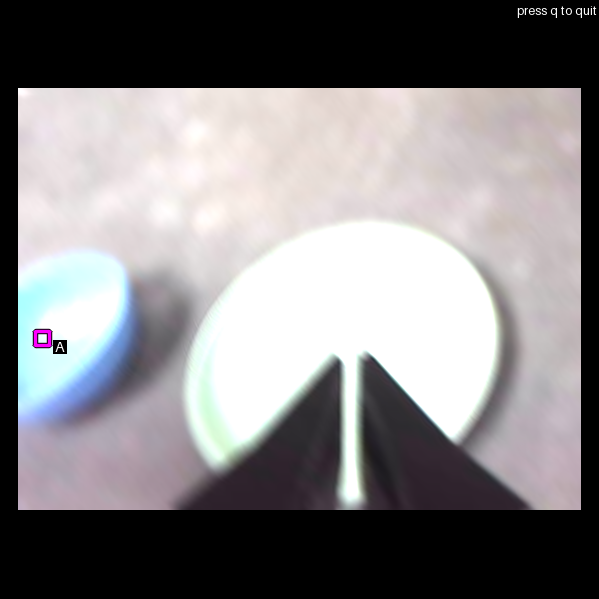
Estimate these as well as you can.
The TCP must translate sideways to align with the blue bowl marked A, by 244 millimetres left.
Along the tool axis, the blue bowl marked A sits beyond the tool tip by 320 millimetres.
